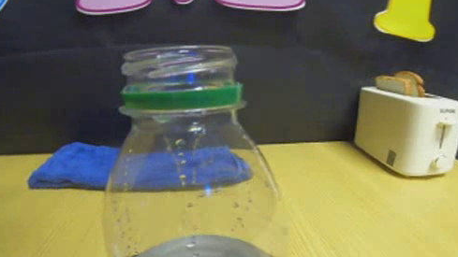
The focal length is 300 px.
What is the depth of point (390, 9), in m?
0.475
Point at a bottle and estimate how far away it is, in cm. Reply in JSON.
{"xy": [194, 205], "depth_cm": 8.3}
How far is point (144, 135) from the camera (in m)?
0.086
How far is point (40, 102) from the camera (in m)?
0.494
